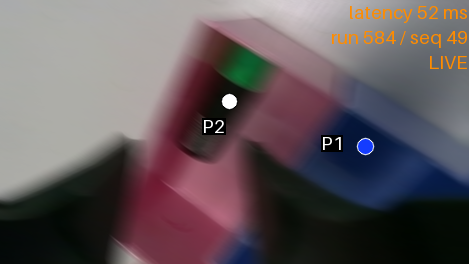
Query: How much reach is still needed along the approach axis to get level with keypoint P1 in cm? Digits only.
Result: 3.3
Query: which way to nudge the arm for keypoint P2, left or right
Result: right
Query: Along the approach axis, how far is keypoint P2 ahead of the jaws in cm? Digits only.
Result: 6.4
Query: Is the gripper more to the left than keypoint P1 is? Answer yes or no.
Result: Yes
